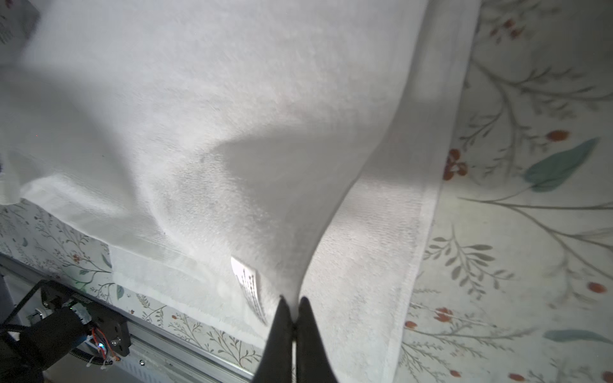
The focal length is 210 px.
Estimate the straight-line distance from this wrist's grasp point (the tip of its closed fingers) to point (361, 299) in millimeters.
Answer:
106

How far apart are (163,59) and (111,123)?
80mm

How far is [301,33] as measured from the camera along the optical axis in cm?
13.0

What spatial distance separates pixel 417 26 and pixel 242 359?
1.087 feet

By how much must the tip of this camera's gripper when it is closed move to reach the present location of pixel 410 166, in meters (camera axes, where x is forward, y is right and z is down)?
(0.046, 0.076, -0.063)

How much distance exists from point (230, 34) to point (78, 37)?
156 mm

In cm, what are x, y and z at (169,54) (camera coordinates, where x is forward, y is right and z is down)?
(16.0, -9.4, -9.2)

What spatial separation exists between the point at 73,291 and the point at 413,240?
52.2cm

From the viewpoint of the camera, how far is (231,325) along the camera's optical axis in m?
0.242

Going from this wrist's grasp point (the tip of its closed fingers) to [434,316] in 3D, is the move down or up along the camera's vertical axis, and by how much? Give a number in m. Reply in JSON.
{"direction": "down", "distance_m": 0.041}

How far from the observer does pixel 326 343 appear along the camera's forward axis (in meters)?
0.202

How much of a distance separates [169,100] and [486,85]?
21.0 centimetres

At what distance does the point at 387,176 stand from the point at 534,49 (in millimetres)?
91

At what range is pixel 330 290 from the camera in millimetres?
185

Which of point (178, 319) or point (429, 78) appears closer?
point (429, 78)

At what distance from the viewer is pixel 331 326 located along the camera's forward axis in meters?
0.194

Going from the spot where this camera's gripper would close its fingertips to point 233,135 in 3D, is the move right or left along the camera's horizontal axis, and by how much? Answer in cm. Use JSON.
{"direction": "left", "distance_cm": 4.3}

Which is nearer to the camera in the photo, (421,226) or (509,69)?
(509,69)

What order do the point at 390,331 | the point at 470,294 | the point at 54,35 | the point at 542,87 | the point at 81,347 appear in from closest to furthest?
the point at 542,87
the point at 470,294
the point at 390,331
the point at 54,35
the point at 81,347

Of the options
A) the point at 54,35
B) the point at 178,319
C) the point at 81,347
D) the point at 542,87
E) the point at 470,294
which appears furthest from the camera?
the point at 81,347

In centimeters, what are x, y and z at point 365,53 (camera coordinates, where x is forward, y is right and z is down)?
(12.9, 4.2, -7.5)

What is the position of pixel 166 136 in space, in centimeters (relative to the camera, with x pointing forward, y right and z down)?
(17.3, -10.3, -3.8)

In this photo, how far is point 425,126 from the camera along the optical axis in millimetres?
132

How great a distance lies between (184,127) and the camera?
165 millimetres

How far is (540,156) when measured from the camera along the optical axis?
11.8cm

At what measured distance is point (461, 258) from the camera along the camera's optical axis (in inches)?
5.67

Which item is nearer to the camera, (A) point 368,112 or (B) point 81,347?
(A) point 368,112
